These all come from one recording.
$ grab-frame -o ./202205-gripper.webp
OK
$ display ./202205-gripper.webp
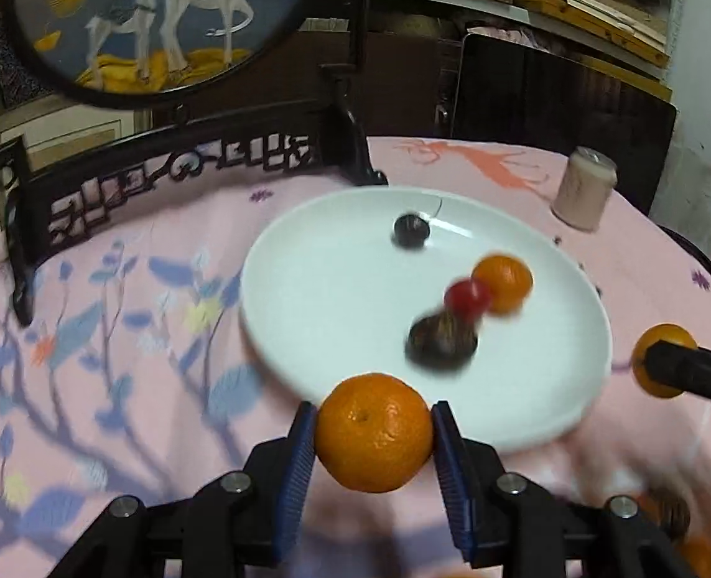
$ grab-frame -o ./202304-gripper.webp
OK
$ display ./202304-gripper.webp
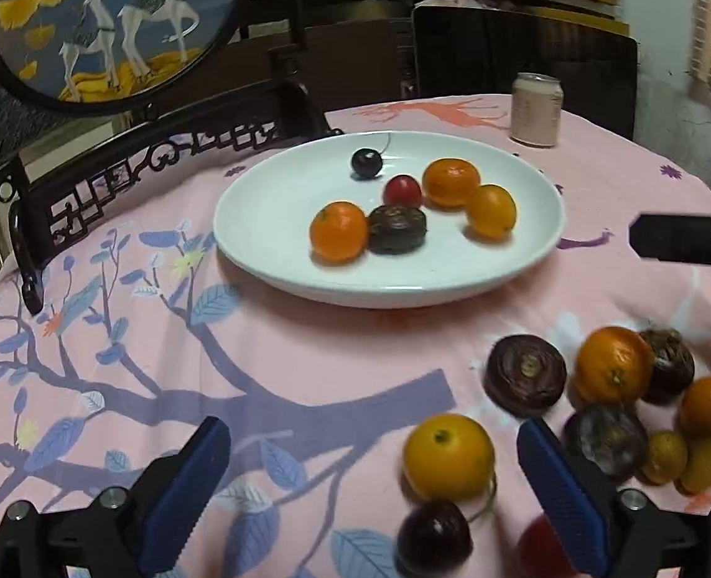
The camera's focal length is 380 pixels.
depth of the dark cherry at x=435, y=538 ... 9.8 centimeters
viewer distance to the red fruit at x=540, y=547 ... 9.9 centimeters
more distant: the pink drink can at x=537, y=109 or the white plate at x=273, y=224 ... the pink drink can
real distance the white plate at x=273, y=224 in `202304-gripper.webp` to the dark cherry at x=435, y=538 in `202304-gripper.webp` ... 24.4 centimeters
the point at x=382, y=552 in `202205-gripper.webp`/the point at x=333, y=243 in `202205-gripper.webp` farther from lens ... the point at x=333, y=243 in `202205-gripper.webp`
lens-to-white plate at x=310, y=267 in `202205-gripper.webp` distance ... 28.1 centimeters
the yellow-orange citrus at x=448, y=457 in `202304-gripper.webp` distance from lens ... 11.8 centimeters
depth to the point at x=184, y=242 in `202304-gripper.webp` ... 30.2 centimeters
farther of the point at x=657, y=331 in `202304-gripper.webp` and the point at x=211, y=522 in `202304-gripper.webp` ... the point at x=657, y=331 in `202304-gripper.webp`
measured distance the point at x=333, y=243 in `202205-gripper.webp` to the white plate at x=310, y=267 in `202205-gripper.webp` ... 3.5 centimeters
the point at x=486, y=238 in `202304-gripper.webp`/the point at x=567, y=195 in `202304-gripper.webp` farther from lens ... the point at x=567, y=195 in `202304-gripper.webp`
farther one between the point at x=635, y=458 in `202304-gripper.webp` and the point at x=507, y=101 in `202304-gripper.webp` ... the point at x=507, y=101 in `202304-gripper.webp`
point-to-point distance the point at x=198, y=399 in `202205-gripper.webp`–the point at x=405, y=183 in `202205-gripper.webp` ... 33.2 centimeters
